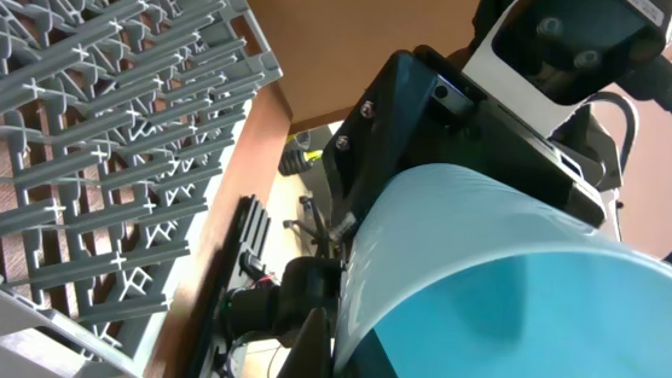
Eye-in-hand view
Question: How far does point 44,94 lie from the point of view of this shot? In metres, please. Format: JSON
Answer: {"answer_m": 0.328}

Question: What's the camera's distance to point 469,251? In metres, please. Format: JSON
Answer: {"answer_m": 0.065}

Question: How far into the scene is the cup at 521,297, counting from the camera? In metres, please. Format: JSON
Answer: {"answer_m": 0.110}

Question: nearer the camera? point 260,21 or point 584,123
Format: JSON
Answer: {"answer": "point 584,123"}

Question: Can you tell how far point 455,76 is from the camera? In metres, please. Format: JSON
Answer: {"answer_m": 0.174}

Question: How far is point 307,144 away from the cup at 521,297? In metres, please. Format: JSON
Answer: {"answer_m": 2.548}

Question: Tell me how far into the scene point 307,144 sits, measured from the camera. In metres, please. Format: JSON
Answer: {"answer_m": 2.625}

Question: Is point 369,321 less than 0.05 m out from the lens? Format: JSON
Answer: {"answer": false}

